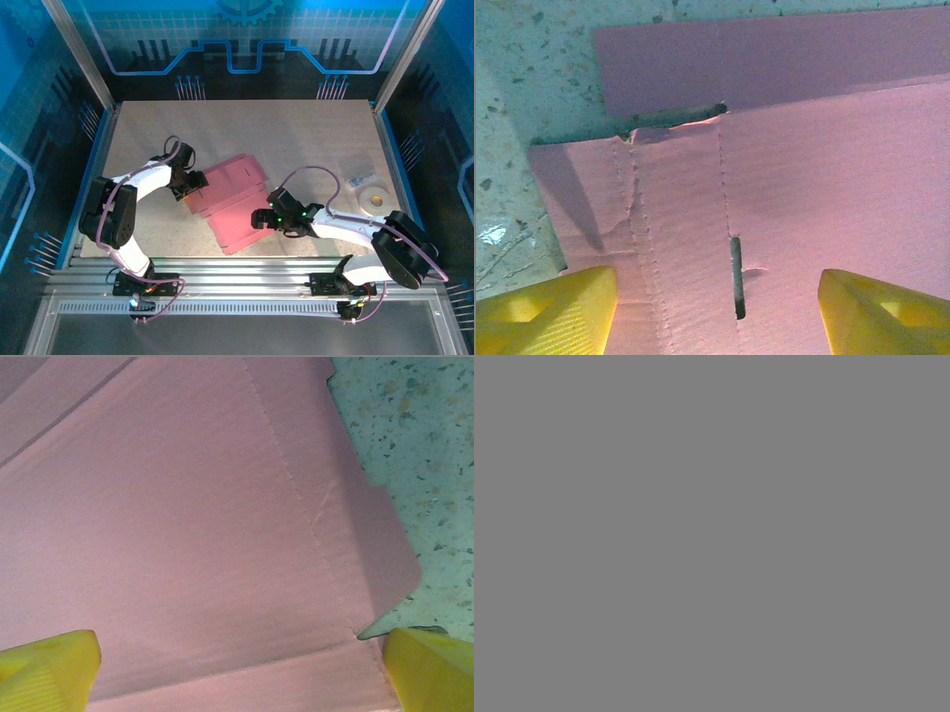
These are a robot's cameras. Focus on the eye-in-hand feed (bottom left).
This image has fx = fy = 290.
Estimate the distance that separates the surface at (20,437) and the paper box at (185,527). Report lengths in cm. Format: JSON Answer: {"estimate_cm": 10.9}
Pick the nearer of the surface at (421,483) and the paper box at (185,527). Format: JSON Answer: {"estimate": "surface at (421,483)"}
Say which is nearer to the lens: the surface at (129,487) or the surface at (288,634). Format: JSON Answer: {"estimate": "surface at (288,634)"}
Need to know the nearer one: the surface at (197,535) or the surface at (447,699). Format: JSON Answer: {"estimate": "surface at (447,699)"}
Ranking the surface at (237,462) and the surface at (20,437) by distance from the camera, which comes out farther? Format: JSON Answer: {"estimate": "surface at (20,437)"}
I'd like to know the distance between the surface at (237,462) and the surface at (197,535). Report lengths in cm. Format: JSON Answer: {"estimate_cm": 3.2}
